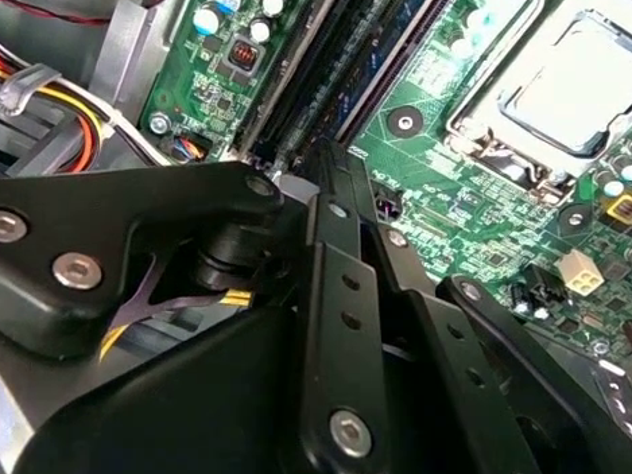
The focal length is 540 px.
**How far off is the silver processor socket at pixel x=585, y=84 from whoever took this picture in m? Tell me briefly.**
I'd say 0.164 metres.

**How far off is the black slot rails at pixel x=309, y=65 from whoever took this picture in m? Tell me briefly.**
I'd say 0.163 metres.

**How far off is point x=289, y=384 from whoever took this picture in m? Tell me briefly.**
I'd say 0.074 metres.

**How far off is point x=267, y=282 from whoever took this picture in m? Tell me briefly.**
I'd say 0.115 metres.

